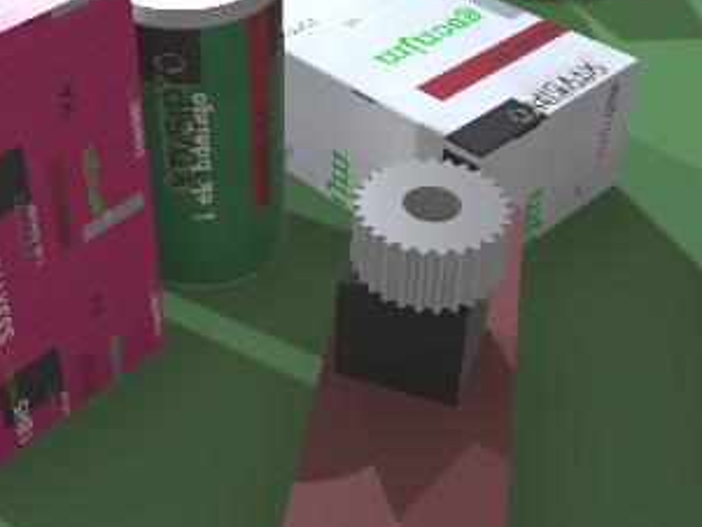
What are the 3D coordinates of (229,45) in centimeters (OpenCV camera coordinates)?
(-4.0, -7.2, 36.1)

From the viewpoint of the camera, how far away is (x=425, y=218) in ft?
1.00

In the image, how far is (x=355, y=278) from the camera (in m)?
0.30

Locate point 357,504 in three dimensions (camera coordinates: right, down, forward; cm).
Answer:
(0.1, 6.0, 28.6)

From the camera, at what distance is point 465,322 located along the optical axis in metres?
0.29

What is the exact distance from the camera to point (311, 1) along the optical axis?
483 mm

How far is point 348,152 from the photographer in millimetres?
451

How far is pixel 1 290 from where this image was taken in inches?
12.86

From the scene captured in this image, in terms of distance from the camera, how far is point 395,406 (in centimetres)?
31.1

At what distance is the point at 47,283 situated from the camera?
342 millimetres

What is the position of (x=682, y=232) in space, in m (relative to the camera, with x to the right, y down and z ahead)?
(0.132, -0.014, 0.467)

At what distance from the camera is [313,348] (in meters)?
0.41
